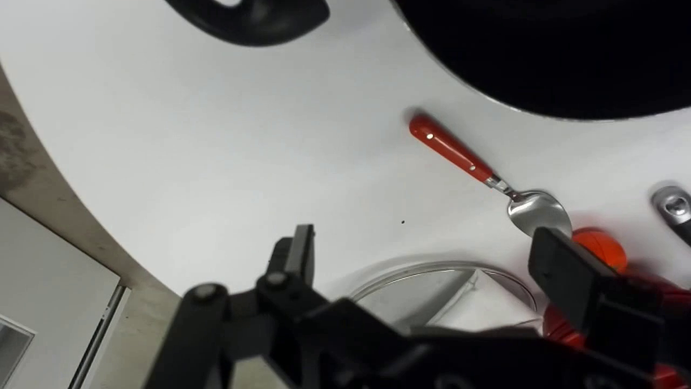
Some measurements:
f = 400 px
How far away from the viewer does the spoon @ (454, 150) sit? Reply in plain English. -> It's roughly 310 millimeters from the lens.
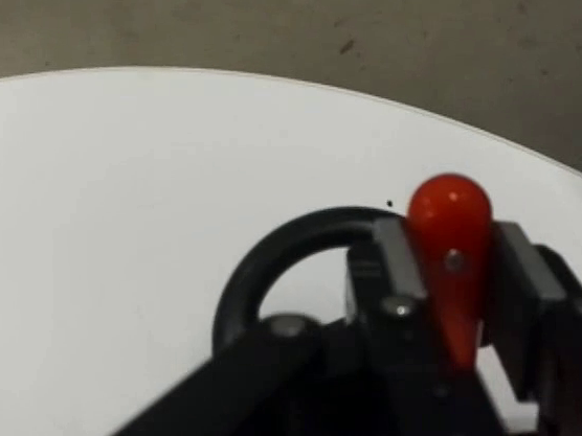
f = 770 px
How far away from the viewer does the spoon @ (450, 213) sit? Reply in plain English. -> It's roughly 159 millimeters from the lens.
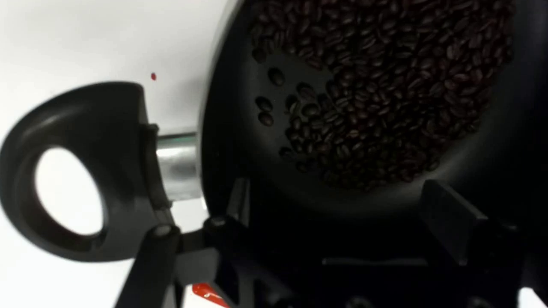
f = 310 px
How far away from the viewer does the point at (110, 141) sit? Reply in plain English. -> It's roughly 121 millimeters from the lens.
